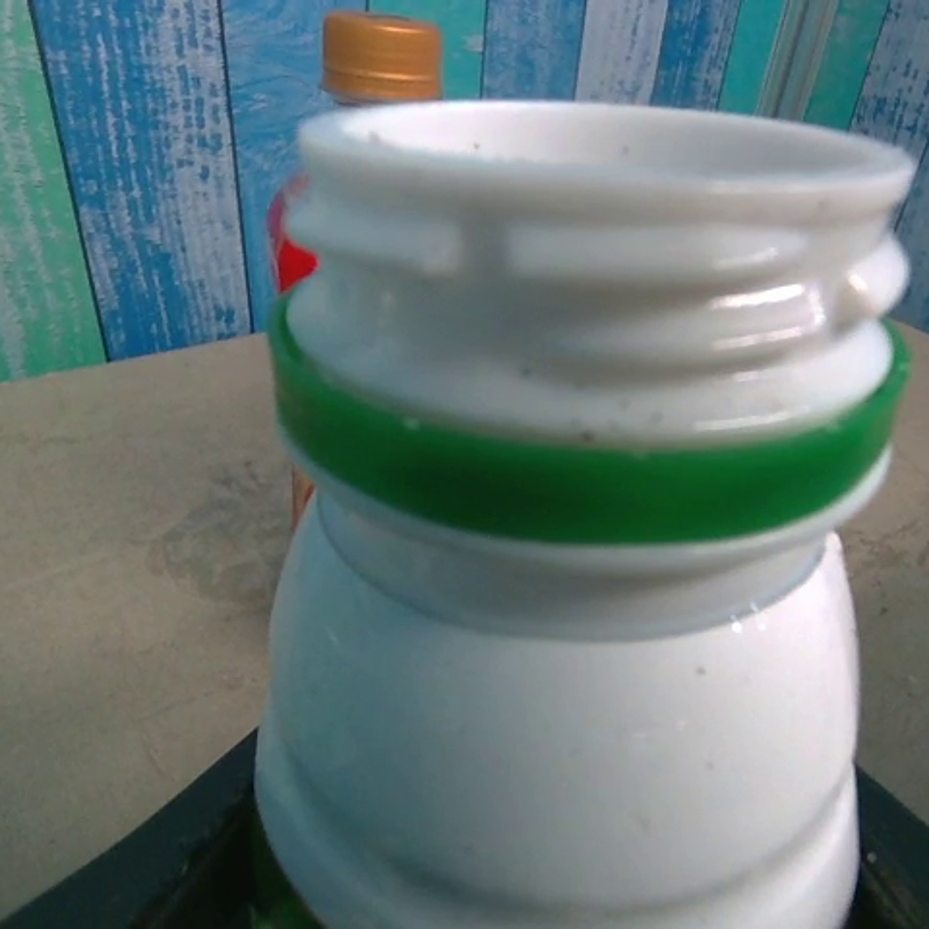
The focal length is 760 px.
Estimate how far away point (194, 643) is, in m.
0.29
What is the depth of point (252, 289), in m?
0.52
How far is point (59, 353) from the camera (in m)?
0.46
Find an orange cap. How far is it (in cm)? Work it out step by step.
Location: (378, 57)
Opposite edges: (324, 55), (440, 55)
Apparent size = 440 - 324 = 116 px
Real size ≈ 2.9 cm
Depth = focal length · real size / apparent size = 760 · 2.9 / 116 = 19.0 cm
